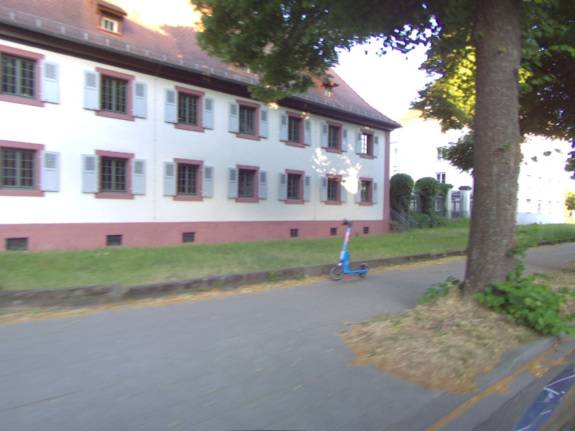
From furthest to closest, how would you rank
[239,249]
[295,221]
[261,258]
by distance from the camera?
[295,221]
[239,249]
[261,258]

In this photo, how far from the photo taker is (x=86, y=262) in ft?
28.3

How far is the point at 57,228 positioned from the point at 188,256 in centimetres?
636

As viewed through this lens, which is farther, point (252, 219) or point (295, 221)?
point (295, 221)

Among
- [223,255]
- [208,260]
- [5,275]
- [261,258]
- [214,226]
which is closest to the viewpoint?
[5,275]

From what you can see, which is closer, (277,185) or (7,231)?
(7,231)

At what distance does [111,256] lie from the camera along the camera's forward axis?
9.15 metres

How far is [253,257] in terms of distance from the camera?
926 cm

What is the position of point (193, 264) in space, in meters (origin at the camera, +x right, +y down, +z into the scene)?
(-2.16, 1.09, 8.08)

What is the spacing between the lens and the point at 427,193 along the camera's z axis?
1098 inches

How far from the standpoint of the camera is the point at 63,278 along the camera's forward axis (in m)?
6.45

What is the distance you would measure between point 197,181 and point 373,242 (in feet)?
26.2

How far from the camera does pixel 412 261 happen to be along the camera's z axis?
10.1 meters

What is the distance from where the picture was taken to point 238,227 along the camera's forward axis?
16.9m

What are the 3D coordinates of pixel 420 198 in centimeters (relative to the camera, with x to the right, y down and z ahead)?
(1022, -125, 2812)

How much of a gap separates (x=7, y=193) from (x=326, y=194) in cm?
1488

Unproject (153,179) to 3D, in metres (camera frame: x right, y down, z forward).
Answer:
(-5.49, -1.43, 14.31)

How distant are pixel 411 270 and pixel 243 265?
4048 millimetres

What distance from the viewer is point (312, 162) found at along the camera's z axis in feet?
65.7

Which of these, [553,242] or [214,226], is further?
[553,242]

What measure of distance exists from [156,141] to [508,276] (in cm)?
1268

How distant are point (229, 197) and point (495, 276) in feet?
37.3

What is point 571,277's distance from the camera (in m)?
8.14
